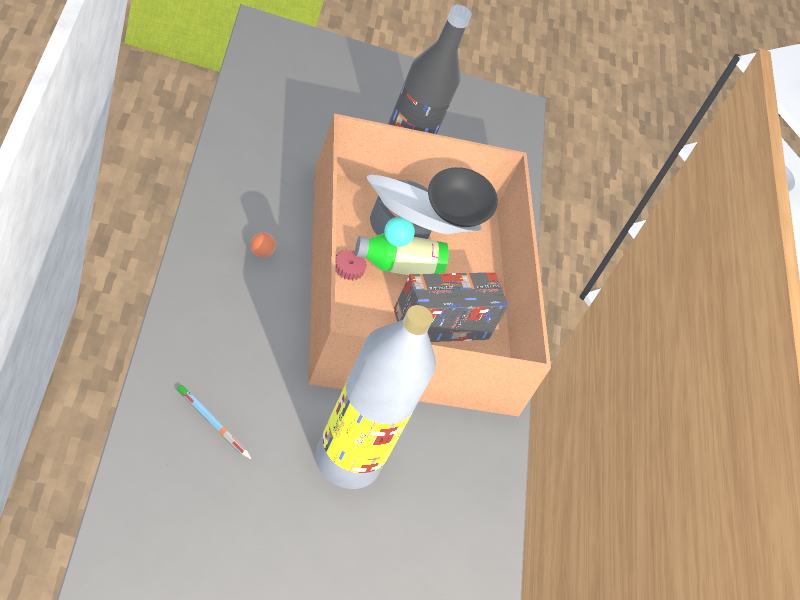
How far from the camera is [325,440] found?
1622mm

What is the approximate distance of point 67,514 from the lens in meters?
2.529

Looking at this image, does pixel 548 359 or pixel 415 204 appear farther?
pixel 415 204

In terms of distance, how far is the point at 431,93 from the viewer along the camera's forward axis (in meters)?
1.896

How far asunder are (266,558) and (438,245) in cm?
54.7

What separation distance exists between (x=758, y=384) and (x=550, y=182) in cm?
179.2

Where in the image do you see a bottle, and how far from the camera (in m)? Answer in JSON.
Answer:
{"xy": [432, 79], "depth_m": 1.882}

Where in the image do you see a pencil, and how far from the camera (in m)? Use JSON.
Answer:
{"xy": [212, 420], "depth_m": 1.641}

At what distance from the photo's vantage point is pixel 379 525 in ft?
5.344

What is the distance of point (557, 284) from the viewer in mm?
3305

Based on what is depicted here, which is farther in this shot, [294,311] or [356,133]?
[356,133]

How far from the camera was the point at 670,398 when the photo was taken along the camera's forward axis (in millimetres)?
2102

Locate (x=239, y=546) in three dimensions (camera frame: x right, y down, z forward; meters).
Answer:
(-0.192, 0.295, 1.555)

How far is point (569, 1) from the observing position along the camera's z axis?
4.089m

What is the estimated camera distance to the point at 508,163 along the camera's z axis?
197.1 centimetres

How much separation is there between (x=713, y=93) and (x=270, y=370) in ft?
4.706

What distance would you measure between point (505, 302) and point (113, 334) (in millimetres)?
1271

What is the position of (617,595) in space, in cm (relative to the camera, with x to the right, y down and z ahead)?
(35.1, 47.7, 209.4)

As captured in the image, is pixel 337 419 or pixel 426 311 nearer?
pixel 426 311
